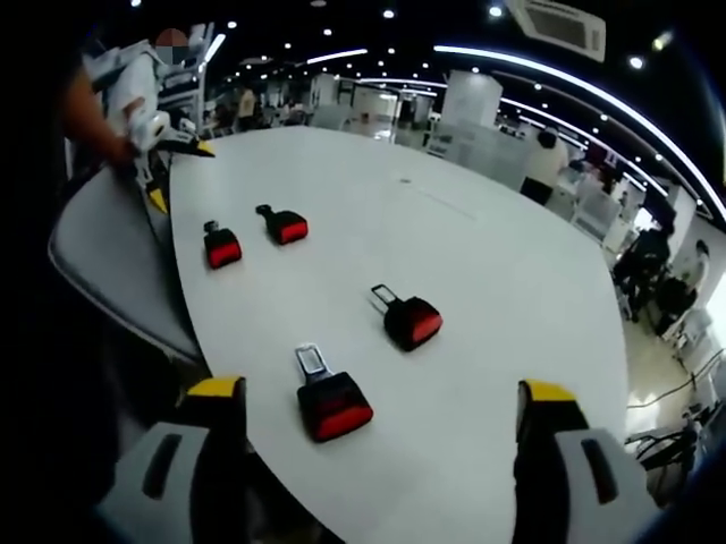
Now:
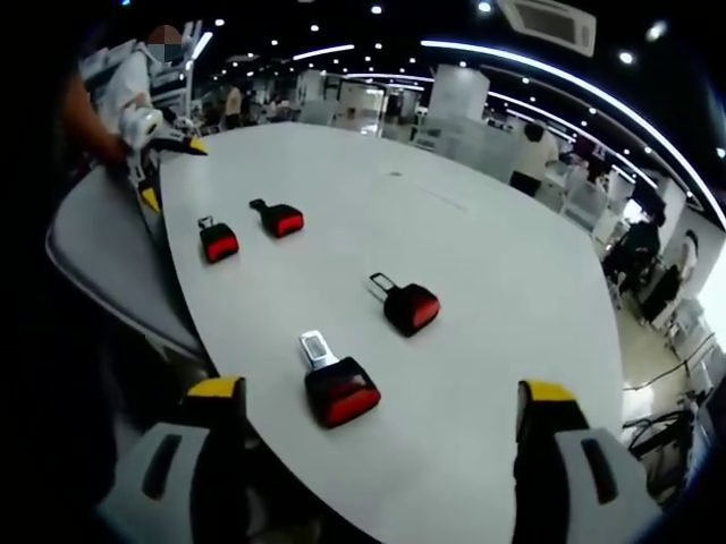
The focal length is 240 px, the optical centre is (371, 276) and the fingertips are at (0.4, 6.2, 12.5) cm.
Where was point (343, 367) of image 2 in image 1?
[337, 382]
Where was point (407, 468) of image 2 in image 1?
[402, 481]
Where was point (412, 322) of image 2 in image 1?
[412, 337]
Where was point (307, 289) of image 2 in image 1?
[308, 299]
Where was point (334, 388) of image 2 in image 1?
[326, 403]
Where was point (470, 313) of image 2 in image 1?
[473, 327]
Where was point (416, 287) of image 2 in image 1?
[418, 300]
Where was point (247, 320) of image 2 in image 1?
[247, 328]
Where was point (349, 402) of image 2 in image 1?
[341, 418]
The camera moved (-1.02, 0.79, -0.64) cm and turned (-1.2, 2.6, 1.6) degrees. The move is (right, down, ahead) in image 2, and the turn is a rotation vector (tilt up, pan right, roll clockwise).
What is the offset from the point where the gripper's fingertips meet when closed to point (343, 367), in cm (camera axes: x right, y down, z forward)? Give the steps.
In image 1: (337, 382)
Lens distortion: small
Corrected for the turn = (337, 382) rotated by (1.2, -2.6, -1.6) degrees = (329, 378)
Disparity in x = 329 - 343 = -14 px
Pixels from centre = 329 - 371 = -42 px
Depth = (focal length * move right - pixels from centre * move ahead) / disparity = (240 * (-1.02) - (-42) * (-0.64)) / (-14) = (-244.8 - 26.88) / (-14) = -271.68 / (-14) = 19.4 cm
Right of the camera: about -2.4 cm
Down from the camera: about 7.8 cm
From the fingertips = (right, down, depth) - fingertips = (-2.4, 7.8, 19.4) - (0.4, 6.2, 12.5) = (-2.8, 1.6, 6.9) cm
Is that point where the fingertips would close? no
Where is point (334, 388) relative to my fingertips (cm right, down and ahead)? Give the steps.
In image 1: (326, 403)
Lens distortion: too large to triangulate
Estimated depth: about 16.9 cm
Right of the camera: about -2.9 cm
Down from the camera: about 8.6 cm
From the fingertips = (right, down, depth) - fingertips = (-2.9, 8.6, 16.9) - (0.4, 6.2, 12.5) = (-3.3, 2.4, 4.4) cm
Is that point where the fingertips would close? no
